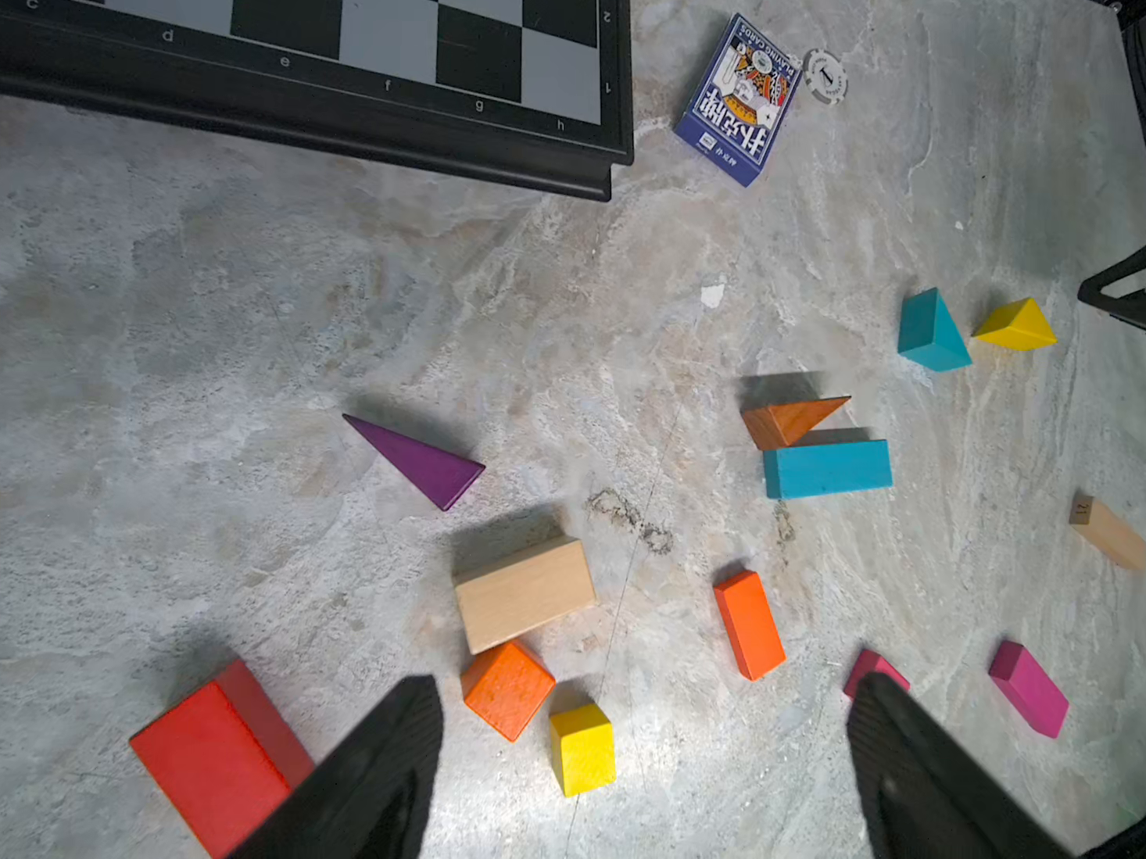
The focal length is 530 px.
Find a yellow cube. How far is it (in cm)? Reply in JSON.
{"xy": [581, 727], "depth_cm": 24.4}
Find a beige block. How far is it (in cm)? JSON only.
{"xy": [534, 587], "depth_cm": 23.8}
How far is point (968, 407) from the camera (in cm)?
39.7
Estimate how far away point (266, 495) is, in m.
0.229
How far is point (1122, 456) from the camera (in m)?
0.461
